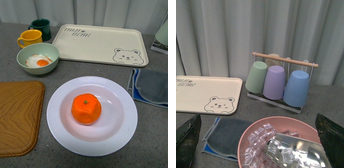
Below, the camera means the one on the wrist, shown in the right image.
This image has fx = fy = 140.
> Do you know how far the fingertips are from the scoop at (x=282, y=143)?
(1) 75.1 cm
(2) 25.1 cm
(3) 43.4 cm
(2) 25.1 cm
